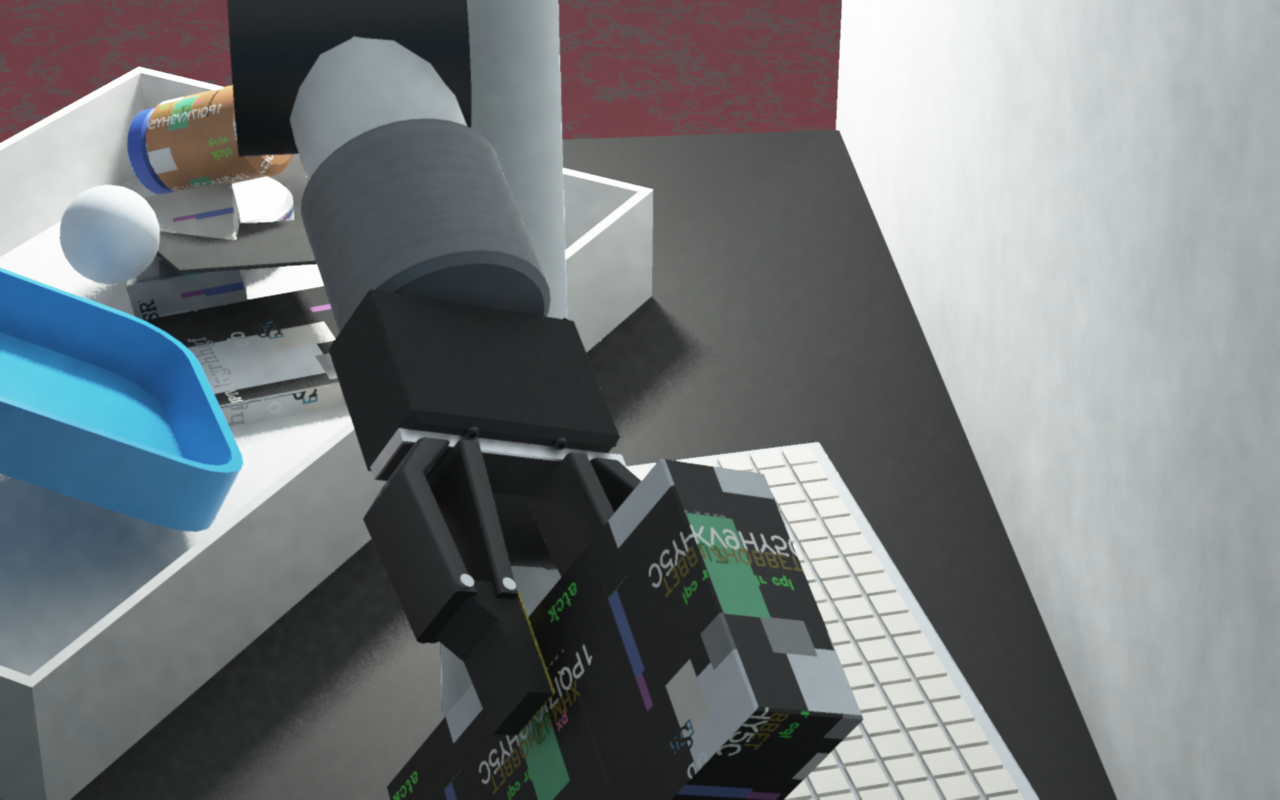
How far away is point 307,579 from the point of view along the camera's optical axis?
139.8 centimetres

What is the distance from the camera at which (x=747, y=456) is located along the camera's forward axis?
1.501m

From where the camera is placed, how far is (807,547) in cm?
141.4

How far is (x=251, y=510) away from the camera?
4.373 ft

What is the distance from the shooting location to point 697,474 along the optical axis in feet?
2.485

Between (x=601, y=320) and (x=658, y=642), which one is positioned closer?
(x=658, y=642)

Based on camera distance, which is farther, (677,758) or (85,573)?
(85,573)

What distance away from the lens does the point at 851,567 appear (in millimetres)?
1398

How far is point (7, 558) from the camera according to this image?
1423 millimetres

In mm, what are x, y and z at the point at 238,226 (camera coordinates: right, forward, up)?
(-251, 1661, 109)

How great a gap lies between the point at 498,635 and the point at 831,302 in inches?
36.66

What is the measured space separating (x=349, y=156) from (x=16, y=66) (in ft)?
9.852

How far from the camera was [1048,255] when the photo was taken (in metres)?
1.341

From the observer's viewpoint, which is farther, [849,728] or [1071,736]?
[1071,736]

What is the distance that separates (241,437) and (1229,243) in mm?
673

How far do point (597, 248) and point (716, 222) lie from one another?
7.83 inches

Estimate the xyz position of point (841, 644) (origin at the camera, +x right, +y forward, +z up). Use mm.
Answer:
(102, 1340, -123)
